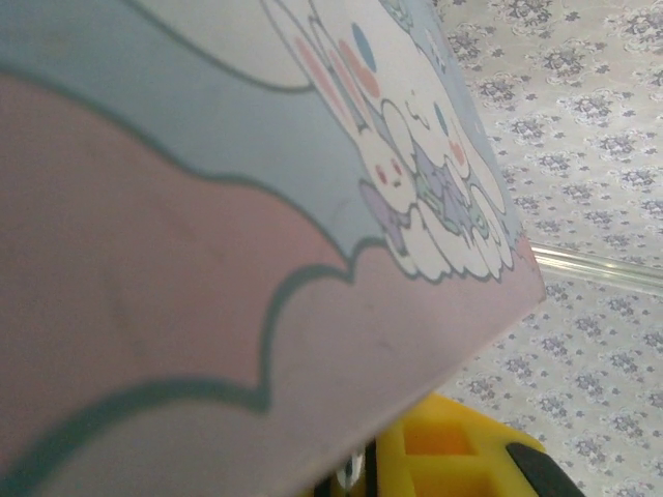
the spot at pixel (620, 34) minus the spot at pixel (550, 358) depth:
-31.5 centimeters
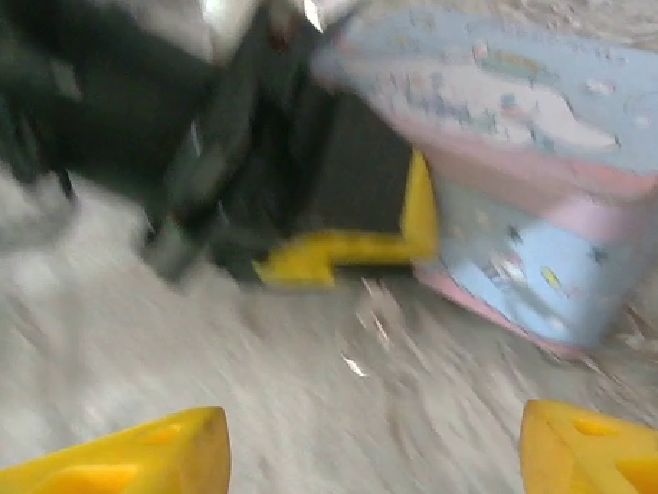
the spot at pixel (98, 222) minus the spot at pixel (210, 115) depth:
22.1 centimeters
